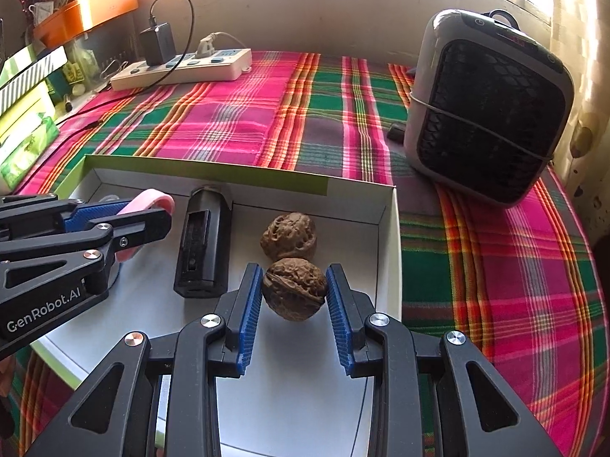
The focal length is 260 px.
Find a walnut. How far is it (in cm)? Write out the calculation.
Pixel: (294, 285)
Edge pixels: (268, 267), (319, 308)
Apparent span = sqrt((319 - 268)**2 + (308 - 267)**2) = 65 px
Actual span ~ 2.9 cm
Depth = focal length * actual span / apparent span = 260 * 2.9 / 65 = 11.6 cm
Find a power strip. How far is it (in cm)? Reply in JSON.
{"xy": [226, 63], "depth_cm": 29.6}
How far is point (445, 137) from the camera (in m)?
0.148
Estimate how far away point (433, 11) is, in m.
0.304
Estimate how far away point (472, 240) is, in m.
0.148
